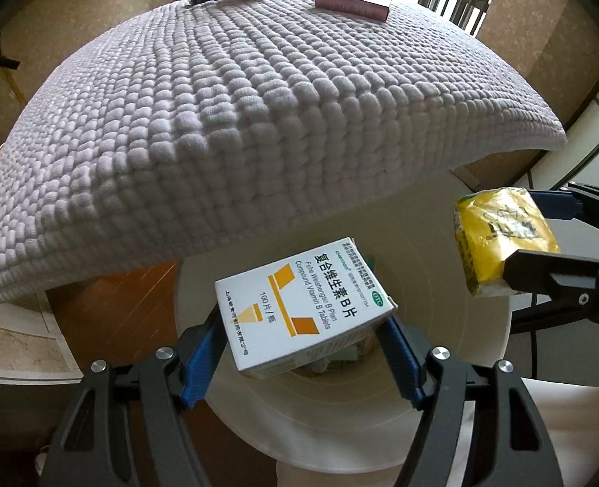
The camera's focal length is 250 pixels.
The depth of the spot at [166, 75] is 0.09 m.
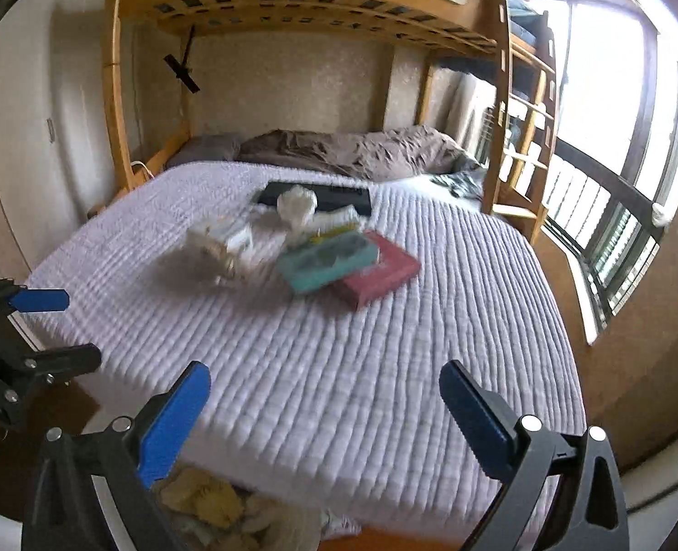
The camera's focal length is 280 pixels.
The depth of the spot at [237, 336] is 0.22 m.
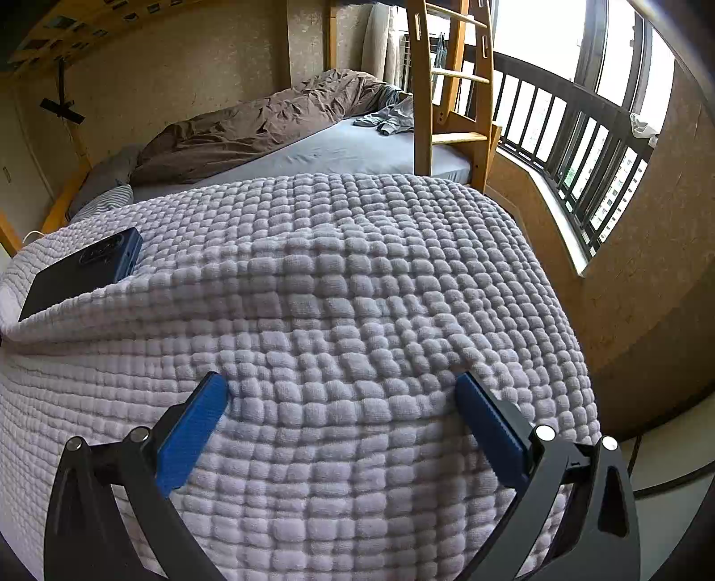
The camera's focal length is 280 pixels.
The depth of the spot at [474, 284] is 0.14 m.
